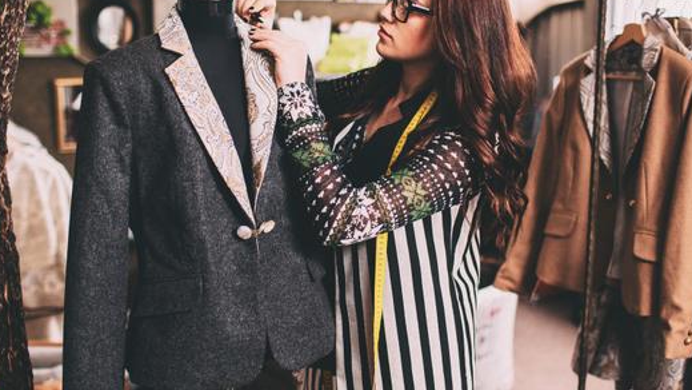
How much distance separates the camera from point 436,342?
149 centimetres

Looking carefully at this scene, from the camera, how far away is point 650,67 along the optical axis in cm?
201

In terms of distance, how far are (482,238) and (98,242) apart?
84 cm

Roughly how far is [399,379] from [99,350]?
1.88 feet

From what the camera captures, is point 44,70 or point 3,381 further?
point 44,70

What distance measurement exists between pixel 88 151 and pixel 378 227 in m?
0.52

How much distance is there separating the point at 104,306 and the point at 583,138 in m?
1.42

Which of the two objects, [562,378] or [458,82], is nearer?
[458,82]

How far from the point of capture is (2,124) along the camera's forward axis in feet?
4.24

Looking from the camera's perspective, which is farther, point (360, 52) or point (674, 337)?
point (360, 52)

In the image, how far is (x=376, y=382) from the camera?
1.47 m

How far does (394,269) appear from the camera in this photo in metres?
1.47

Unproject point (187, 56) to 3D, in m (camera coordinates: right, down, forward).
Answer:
(-0.26, -0.23, 1.25)

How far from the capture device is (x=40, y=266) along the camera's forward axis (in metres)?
3.20

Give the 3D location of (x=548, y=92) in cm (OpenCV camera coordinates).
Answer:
(142, -71, 530)

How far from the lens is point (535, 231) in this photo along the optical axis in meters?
2.28

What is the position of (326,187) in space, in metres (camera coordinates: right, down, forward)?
(-0.03, -0.01, 1.31)

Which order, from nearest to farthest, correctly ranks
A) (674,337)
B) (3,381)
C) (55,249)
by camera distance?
(3,381) → (674,337) → (55,249)

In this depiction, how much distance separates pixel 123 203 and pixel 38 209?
220cm

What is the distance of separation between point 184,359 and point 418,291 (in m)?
0.47

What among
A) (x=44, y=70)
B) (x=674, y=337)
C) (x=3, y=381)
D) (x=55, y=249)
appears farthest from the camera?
(x=44, y=70)

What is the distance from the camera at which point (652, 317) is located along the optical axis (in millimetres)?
2061

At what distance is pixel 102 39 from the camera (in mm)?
3941
